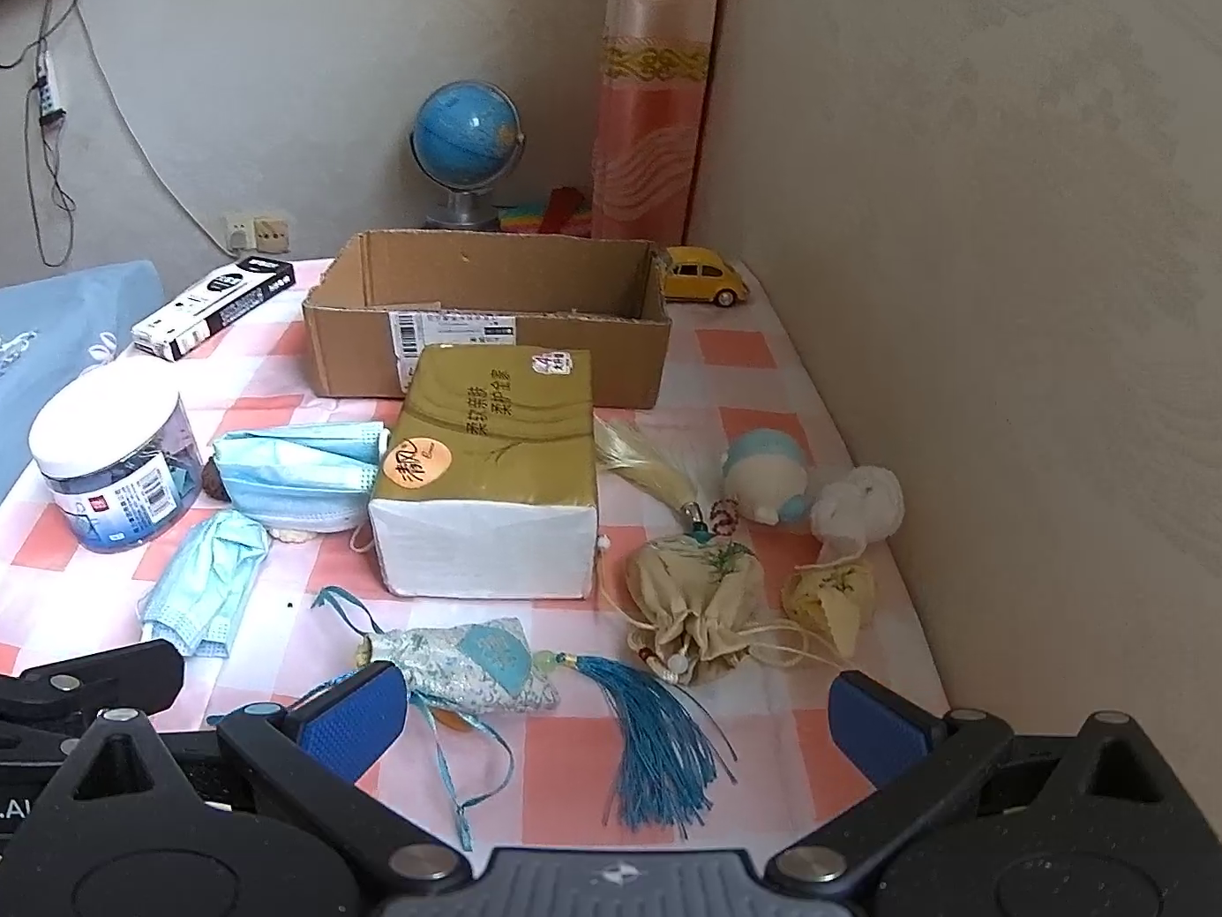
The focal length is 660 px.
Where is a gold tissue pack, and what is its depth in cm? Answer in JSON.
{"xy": [492, 479], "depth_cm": 26.8}
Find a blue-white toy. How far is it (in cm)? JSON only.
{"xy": [766, 470], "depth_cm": 32.8}
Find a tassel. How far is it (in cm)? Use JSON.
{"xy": [657, 743], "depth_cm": 24.9}
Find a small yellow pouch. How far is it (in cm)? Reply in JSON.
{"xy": [832, 603], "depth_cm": 26.3}
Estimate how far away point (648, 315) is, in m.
0.444
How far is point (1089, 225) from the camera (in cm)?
18.9
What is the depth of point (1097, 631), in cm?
19.3
